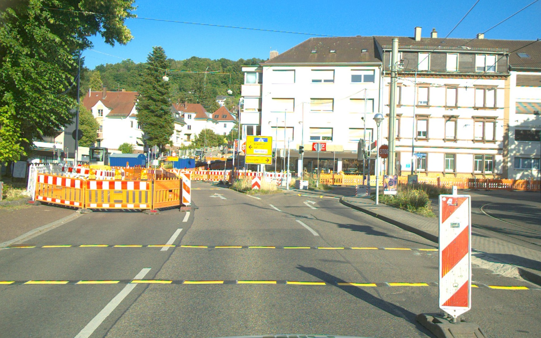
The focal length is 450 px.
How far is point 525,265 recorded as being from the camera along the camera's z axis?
714 centimetres

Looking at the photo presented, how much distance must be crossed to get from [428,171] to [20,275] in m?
45.7

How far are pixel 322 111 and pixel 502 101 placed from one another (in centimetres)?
1879

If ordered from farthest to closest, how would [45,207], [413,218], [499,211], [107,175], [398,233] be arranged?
[107,175] > [499,211] > [45,207] > [413,218] > [398,233]

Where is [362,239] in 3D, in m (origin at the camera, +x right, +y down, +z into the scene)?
(1.91, 1.53, 9.94)

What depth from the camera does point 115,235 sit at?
33.0 feet

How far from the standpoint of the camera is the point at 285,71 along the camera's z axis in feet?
163

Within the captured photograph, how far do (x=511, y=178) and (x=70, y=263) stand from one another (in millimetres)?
42086

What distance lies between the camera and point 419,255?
27.4ft

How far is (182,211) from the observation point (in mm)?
15899

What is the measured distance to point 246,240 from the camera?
381 inches

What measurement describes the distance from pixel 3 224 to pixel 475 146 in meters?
45.8

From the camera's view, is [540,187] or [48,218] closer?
[48,218]

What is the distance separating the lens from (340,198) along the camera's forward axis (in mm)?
24954

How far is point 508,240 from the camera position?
1040 cm

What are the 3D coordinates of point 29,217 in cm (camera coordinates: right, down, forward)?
(-695, 138, 1290)

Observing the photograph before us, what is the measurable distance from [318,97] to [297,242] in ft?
133

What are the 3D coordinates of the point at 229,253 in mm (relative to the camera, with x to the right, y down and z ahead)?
(-820, 1483, 8146)

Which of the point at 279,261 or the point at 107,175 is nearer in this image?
the point at 279,261

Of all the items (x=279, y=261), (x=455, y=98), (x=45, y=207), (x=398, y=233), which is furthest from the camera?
(x=455, y=98)

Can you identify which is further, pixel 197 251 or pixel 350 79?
pixel 350 79

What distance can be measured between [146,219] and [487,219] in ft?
38.6

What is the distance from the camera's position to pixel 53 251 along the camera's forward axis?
826 centimetres
